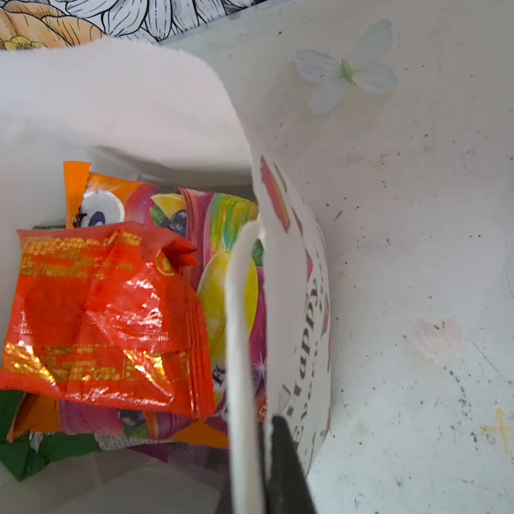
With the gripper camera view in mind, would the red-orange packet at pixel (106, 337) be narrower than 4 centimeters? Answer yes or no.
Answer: No.
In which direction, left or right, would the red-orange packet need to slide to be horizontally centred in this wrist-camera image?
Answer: right
